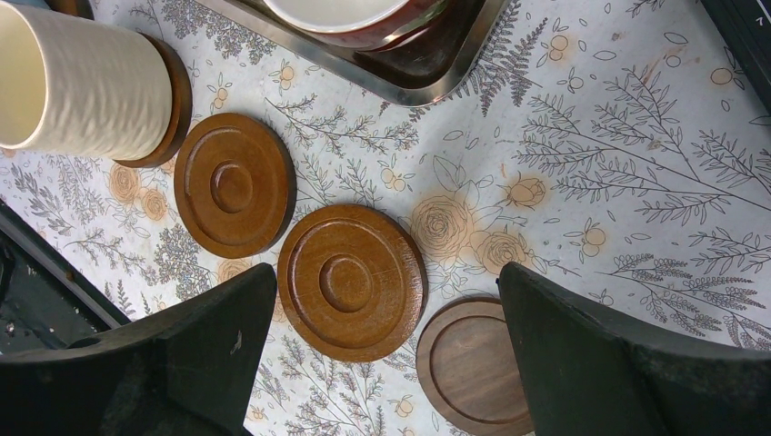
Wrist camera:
Side to side, the width of the bare brown coaster at (350, 282) is about 4.3 inches.
From the lens, the bare brown coaster at (350, 282) is about 10.7 inches away.
From where the picture was taken, the darker coaster at (474, 367) is about 9.6 inches away.
